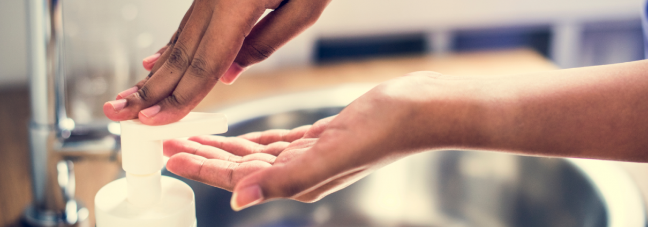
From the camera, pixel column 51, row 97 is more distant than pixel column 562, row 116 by 0.094 m.
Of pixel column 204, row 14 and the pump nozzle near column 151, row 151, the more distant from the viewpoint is pixel column 204, row 14.
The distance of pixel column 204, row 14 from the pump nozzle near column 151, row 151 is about 0.109 m.
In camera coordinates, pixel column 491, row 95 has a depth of 0.341 m.
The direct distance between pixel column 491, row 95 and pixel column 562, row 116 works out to 0.042 m.
